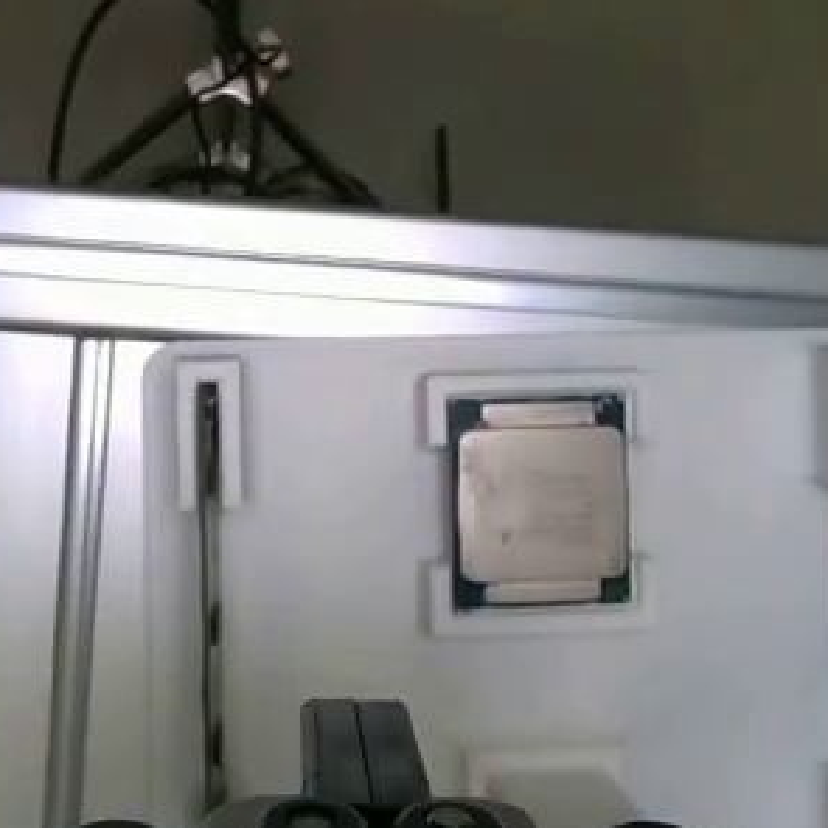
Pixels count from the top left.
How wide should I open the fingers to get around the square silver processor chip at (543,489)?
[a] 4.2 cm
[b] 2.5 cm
[a]
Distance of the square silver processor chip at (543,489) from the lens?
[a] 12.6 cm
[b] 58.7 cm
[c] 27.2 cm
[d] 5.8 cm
[c]
